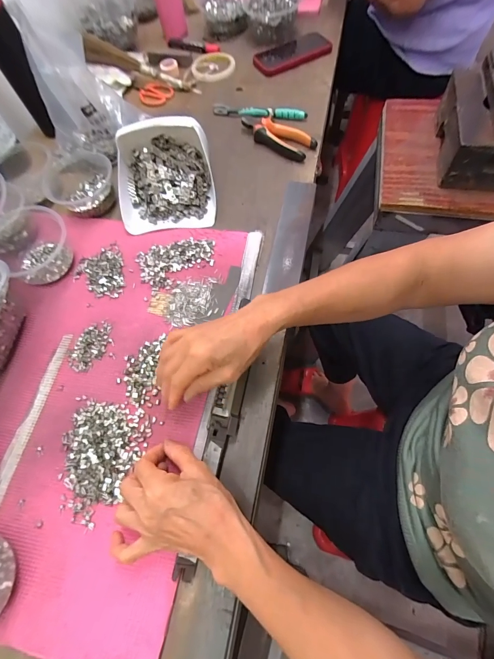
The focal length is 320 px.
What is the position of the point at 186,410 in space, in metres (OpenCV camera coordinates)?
(-0.072, 0.098, 0.381)

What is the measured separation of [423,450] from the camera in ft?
1.308

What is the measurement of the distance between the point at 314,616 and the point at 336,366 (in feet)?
1.922

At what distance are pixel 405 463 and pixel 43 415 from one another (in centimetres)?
46.4

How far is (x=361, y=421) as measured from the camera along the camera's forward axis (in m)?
0.794

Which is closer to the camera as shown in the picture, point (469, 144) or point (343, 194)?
point (469, 144)

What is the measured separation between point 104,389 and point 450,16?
119.3 cm

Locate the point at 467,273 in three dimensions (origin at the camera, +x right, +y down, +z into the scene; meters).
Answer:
(0.223, -0.056, 0.320)

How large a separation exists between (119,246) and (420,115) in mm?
640

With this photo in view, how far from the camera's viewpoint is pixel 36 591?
31.7 centimetres

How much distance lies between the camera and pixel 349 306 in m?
0.358

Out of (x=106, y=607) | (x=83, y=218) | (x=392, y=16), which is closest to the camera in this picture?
(x=106, y=607)

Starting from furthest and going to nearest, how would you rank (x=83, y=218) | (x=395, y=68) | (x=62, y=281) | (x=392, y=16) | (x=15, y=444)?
(x=395, y=68) → (x=392, y=16) → (x=83, y=218) → (x=62, y=281) → (x=15, y=444)

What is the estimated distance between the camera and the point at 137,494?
1.003 feet

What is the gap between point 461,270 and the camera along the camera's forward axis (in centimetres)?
32.2

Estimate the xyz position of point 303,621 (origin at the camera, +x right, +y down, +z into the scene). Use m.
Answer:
(0.045, 0.234, 0.254)

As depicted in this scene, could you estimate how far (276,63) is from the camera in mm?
738

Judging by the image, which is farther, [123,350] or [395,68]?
[395,68]

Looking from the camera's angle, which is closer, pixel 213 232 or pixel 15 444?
pixel 15 444

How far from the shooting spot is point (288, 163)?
1.834ft

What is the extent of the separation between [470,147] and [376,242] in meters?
0.198

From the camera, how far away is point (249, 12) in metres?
0.715

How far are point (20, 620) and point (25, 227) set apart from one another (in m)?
0.494
